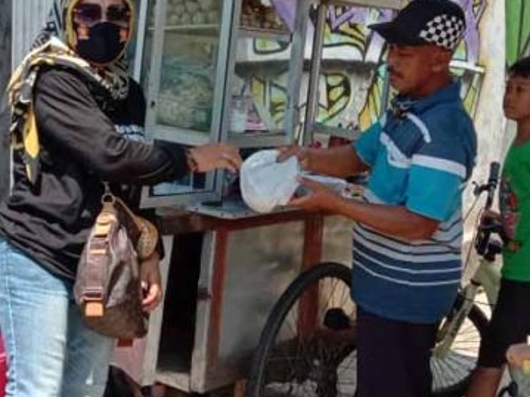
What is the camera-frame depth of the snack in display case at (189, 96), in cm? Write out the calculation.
Opposite edges: (181, 60), (181, 128)
Real size across the view: about 23.6 cm
Size in the image = 128 - 60 = 68 px
Focal length: about 1010 px
Distance from the camera = focal length * real size / size in the image = 1010 * 23.6 / 68 = 350.5 cm
